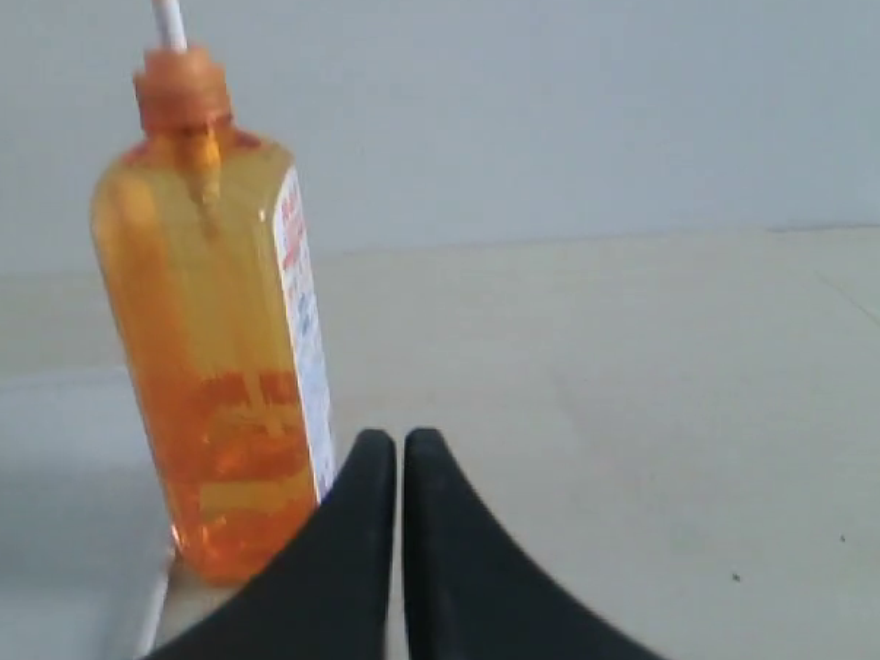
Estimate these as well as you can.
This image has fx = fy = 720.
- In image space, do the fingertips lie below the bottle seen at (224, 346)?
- Yes.
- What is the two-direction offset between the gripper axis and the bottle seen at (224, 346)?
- Left: 7.5cm, down: 5.6cm.
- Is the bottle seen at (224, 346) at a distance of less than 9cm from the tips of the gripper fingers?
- No.
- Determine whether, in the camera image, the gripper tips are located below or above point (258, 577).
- Above.
